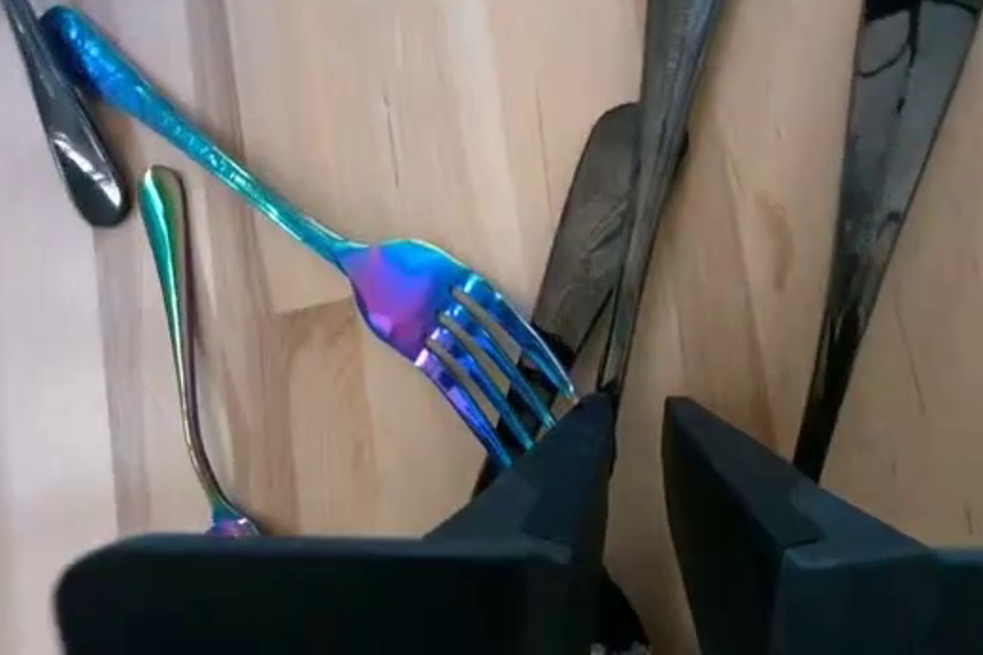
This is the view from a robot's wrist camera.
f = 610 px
I need the iridescent fork at pixel (446, 335) at the dark knife at pixel (604, 242). Do I move it left or right in the picture? Answer: right
Would 0.027 m of travel straight ahead put the fingertips short of the iridescent fork at pixel (446, 335)? Yes or no? Answer: no
